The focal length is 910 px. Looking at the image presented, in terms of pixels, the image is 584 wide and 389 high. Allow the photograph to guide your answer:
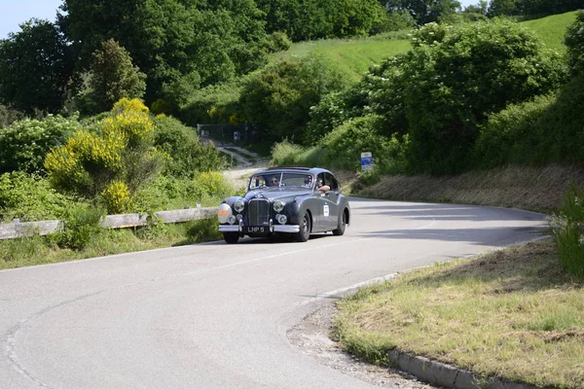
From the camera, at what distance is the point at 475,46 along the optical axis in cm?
4316

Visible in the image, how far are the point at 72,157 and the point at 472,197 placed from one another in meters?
23.1

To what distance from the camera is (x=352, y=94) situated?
7038 cm

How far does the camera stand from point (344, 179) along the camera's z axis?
56062 millimetres

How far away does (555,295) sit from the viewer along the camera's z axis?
31.1ft

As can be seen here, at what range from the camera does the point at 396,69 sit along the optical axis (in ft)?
173

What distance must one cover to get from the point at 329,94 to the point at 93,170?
171ft

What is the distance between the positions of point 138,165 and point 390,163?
31.3 m

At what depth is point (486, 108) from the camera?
42.9m

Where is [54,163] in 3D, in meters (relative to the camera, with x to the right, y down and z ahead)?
(-5.44, -0.70, 20.83)

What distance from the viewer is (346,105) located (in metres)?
70.1

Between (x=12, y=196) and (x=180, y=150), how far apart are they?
15045mm

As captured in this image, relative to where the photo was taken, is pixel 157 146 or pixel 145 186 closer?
pixel 145 186

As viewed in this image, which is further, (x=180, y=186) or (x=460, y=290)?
(x=180, y=186)

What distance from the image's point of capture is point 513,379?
22.8 ft

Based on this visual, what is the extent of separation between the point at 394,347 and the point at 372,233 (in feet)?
46.6

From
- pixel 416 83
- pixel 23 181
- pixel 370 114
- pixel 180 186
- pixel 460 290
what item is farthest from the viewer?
pixel 370 114

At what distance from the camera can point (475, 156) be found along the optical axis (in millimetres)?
43000

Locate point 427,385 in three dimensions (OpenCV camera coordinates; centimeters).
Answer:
(114, 160, 764)

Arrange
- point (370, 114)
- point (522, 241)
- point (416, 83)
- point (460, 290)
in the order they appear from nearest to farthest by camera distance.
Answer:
1. point (460, 290)
2. point (522, 241)
3. point (416, 83)
4. point (370, 114)

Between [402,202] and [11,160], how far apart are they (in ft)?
54.6

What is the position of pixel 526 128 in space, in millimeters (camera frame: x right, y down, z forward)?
(10219, -2868, 39750)
